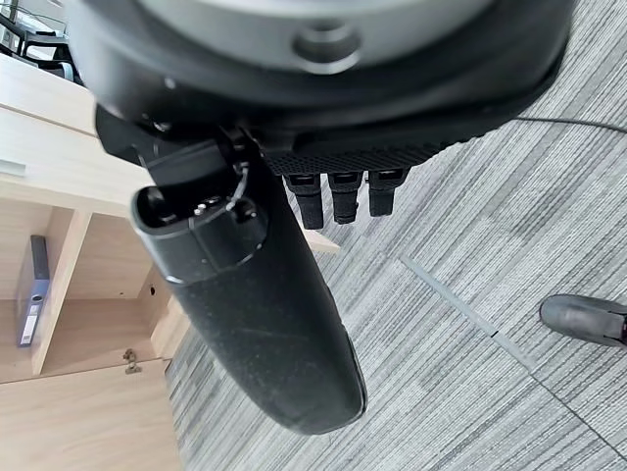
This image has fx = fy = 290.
- Looking at this photo, what's the depth of the spot at pixel <544, 130>, in inches?
- 20.9 inches
- what is distance of the spot at pixel <436, 436> to the camera
[inches]
- 23.0 inches
- What's the distance from my viewpoint to the spot at pixel <528, 125>, in inches?
- 21.6 inches
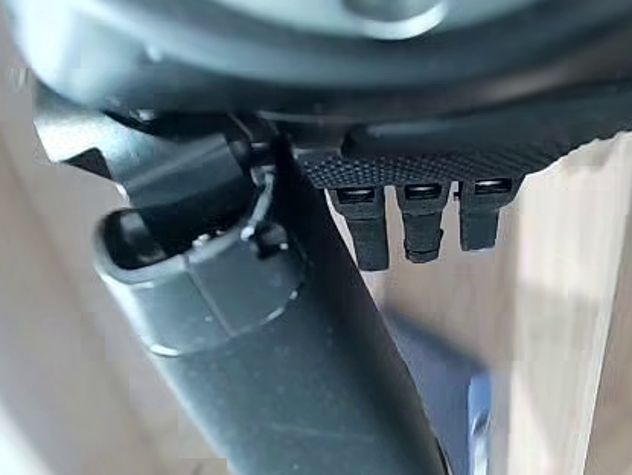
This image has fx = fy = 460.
- Looking at this photo, what's the depth of the spot at pixel <54, 131>, in inches?
- 2.3 inches
- what is distance of the spot at pixel <8, 299> to the camera
[inches]
- 7.7 inches
- What's the distance from my viewpoint to the spot at pixel <311, 76>, in inches?
- 2.0 inches
